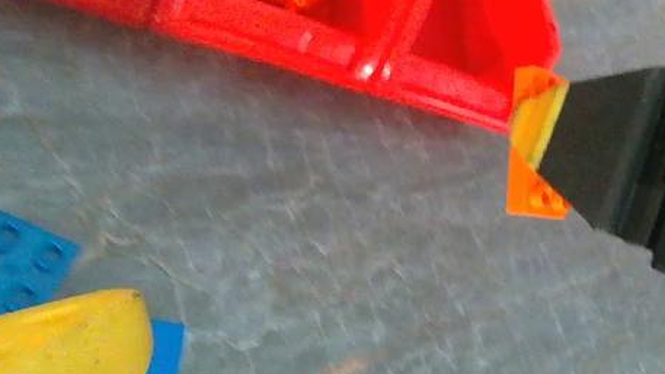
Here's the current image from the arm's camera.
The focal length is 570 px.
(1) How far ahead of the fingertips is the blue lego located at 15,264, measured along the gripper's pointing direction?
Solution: About 0.084 m
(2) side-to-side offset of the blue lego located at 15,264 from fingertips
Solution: 0.144 m left
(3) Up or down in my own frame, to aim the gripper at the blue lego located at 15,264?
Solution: Down
